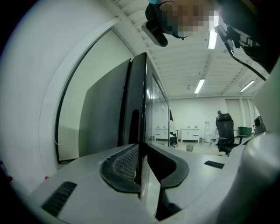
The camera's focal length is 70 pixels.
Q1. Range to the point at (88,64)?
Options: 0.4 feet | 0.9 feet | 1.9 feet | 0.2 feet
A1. 1.9 feet

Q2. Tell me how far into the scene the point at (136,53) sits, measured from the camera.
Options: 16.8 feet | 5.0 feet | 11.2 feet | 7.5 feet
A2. 5.0 feet

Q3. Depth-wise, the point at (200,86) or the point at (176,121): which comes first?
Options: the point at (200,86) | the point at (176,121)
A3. the point at (200,86)

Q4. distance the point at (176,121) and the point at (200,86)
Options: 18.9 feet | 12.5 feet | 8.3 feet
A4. 8.3 feet

